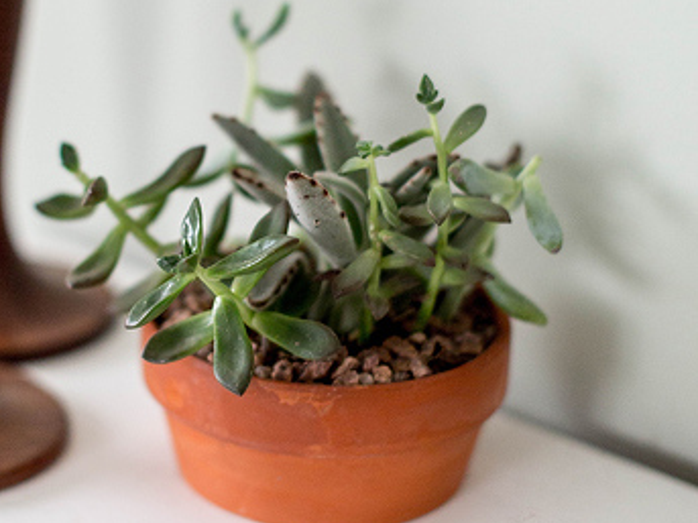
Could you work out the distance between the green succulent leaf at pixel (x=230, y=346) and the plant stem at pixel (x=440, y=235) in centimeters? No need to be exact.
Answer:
10 cm.
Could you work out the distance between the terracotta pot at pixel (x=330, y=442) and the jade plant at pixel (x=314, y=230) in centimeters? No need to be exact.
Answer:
8 cm.
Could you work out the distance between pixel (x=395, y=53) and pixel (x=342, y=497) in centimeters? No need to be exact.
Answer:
20 cm.
